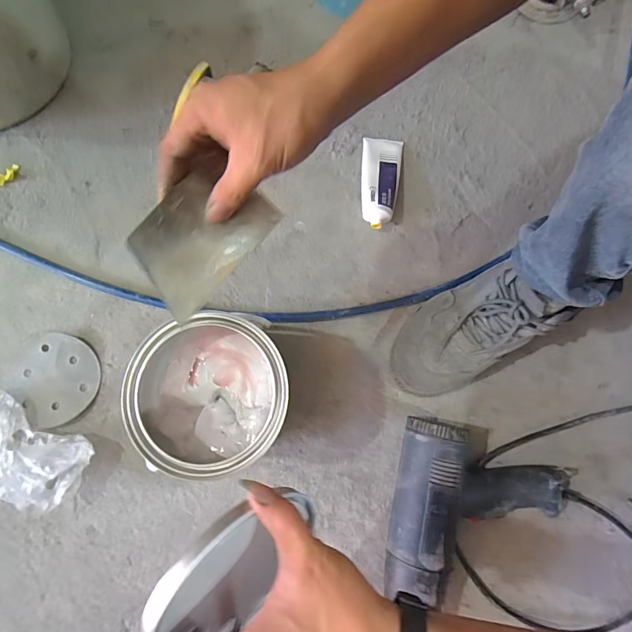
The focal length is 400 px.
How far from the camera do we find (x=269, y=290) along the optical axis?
0.535 m

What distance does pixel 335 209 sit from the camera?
0.562 m

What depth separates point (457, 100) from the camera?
0.599 meters

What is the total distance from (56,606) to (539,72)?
3.185ft

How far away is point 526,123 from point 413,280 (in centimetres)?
31.1

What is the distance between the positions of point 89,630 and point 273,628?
364 millimetres

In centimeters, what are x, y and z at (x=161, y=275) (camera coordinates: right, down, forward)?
(-11.2, -3.0, 28.1)

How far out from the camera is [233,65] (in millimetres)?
563

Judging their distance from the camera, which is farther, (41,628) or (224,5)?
(224,5)

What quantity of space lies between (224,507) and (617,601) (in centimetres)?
46.9

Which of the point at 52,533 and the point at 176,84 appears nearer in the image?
the point at 52,533

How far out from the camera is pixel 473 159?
22.84 inches

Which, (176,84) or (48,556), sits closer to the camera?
(48,556)

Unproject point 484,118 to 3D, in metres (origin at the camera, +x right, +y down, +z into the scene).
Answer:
(0.255, -0.301, 0.600)

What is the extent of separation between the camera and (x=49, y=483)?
45.3 centimetres

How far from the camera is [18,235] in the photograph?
52.2 cm

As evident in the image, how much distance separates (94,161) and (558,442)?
72.0cm

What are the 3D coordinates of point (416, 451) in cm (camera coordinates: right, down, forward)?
(10.9, 14.6, 45.2)

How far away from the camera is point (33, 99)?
509 mm

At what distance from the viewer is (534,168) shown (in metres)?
0.588

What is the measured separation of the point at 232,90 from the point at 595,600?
2.142 ft
